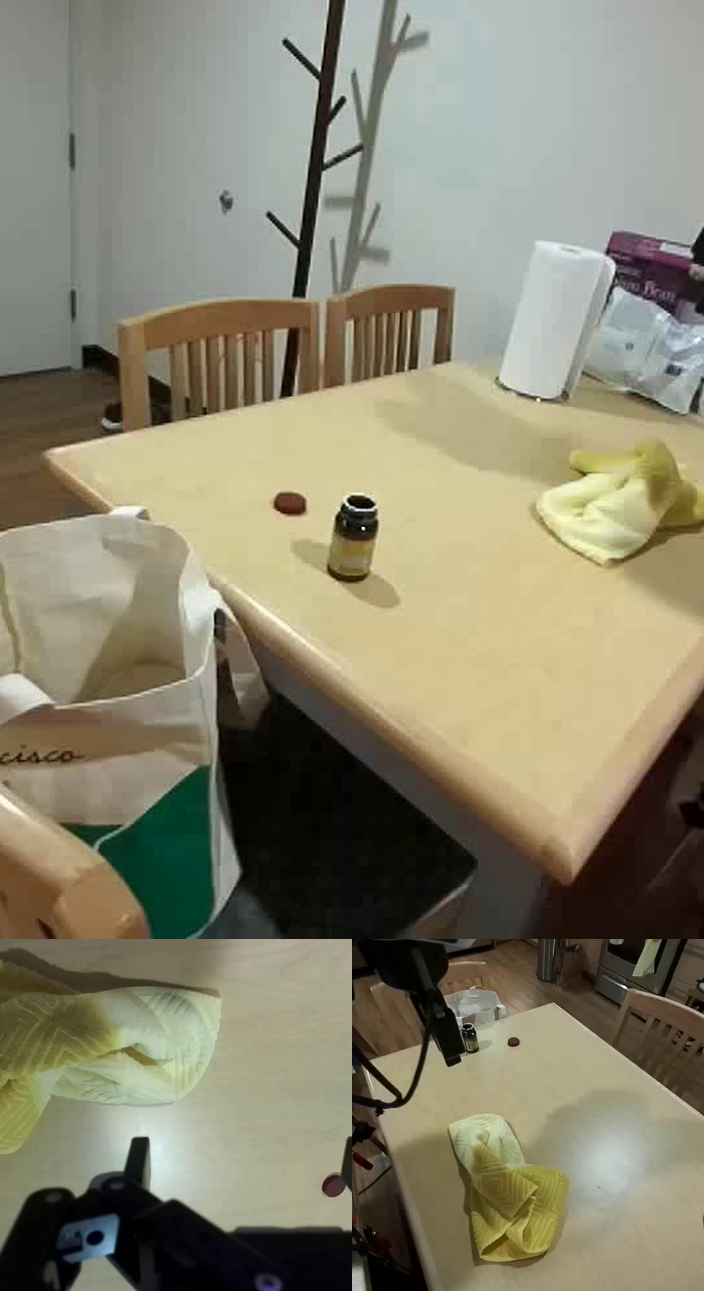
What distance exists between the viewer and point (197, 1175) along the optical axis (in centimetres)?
53.9

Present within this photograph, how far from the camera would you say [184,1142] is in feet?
1.670

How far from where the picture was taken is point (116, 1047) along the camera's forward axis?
374mm

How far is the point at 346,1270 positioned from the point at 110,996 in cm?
34.9

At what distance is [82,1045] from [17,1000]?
7.2 cm

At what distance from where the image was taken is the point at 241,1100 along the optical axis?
503 mm

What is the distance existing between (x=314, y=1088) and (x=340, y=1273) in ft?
1.577

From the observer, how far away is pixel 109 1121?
468 mm

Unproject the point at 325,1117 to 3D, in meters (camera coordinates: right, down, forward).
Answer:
(0.232, 0.003, 0.553)

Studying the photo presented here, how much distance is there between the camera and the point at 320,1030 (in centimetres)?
49.0

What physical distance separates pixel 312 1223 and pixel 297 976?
1.408 ft

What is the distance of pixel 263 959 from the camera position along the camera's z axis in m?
0.431

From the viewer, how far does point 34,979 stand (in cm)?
36.4

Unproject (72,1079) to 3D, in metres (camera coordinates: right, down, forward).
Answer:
(-0.116, -0.040, 0.407)

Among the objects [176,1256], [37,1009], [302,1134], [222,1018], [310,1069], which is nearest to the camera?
[176,1256]

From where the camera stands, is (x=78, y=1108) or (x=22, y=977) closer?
(x=22, y=977)

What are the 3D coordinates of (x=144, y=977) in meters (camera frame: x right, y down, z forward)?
(-0.036, -0.155, 0.406)

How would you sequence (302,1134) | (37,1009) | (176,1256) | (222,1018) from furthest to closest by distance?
(302,1134), (222,1018), (37,1009), (176,1256)

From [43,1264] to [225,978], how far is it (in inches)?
16.10

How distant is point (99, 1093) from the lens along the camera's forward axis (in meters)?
0.423

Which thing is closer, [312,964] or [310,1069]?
[312,964]

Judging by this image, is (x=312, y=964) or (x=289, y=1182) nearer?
(x=312, y=964)

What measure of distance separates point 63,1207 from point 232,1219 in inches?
20.74
